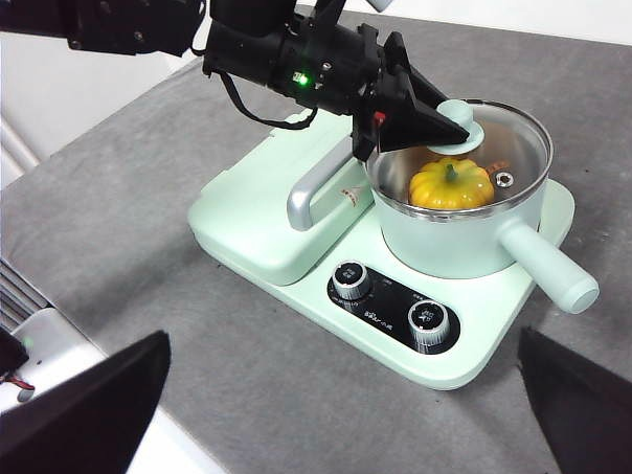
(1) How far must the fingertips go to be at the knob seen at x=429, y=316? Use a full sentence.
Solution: Measured from the fingertips, the knob seen at x=429, y=316 is 0.283 m away.
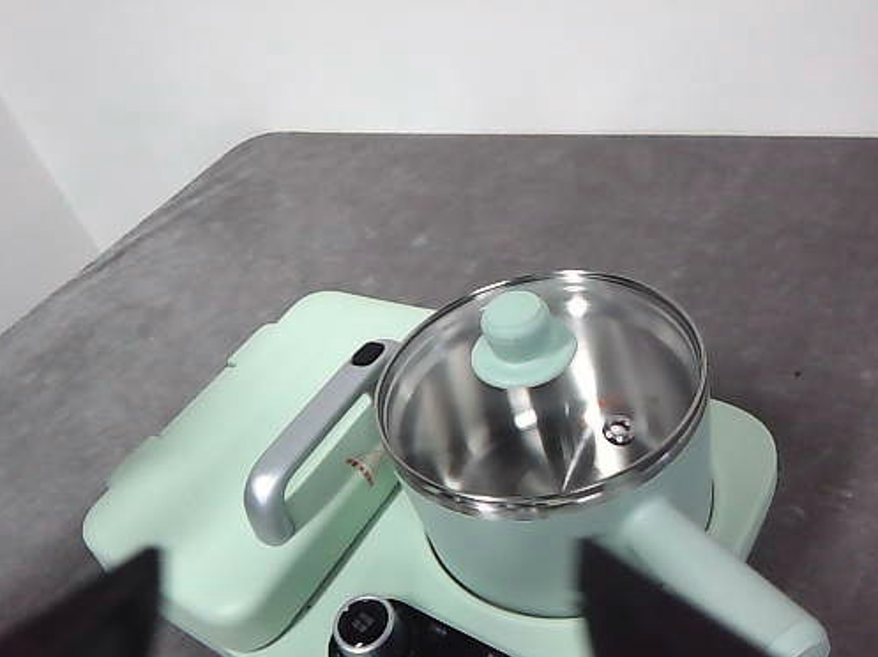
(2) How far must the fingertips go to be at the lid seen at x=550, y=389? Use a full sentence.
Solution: Measured from the fingertips, the lid seen at x=550, y=389 is 0.261 m away.
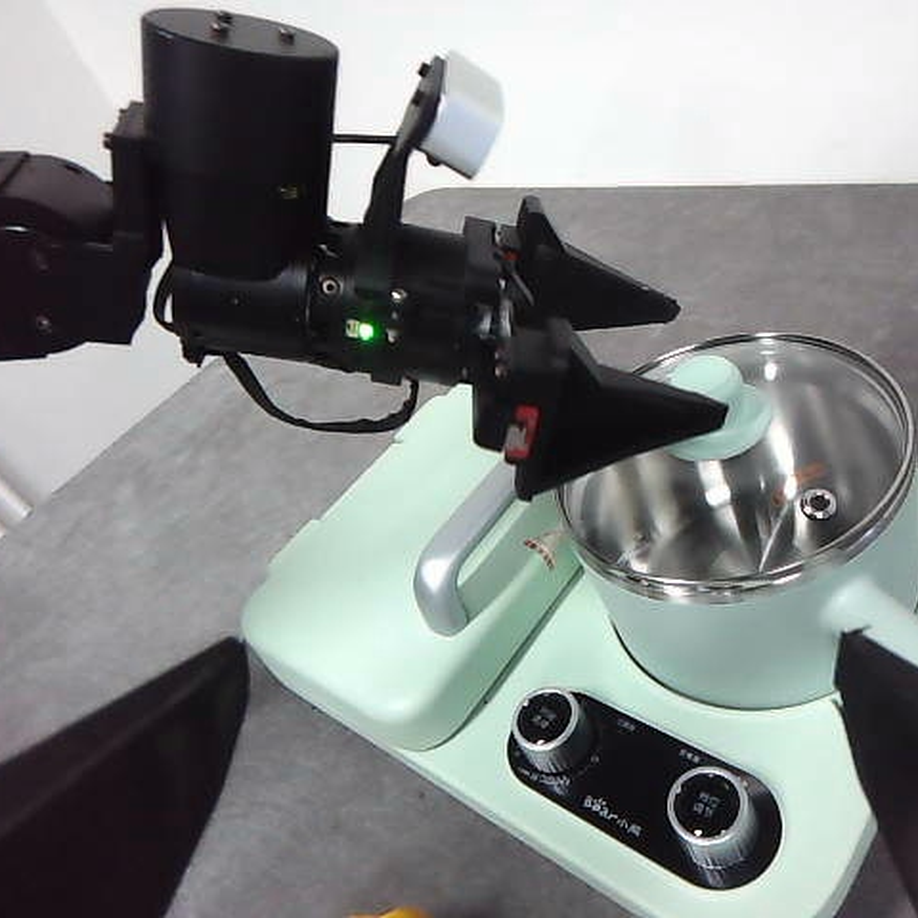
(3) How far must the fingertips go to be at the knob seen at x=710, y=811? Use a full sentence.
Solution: Measured from the fingertips, the knob seen at x=710, y=811 is 0.255 m away.
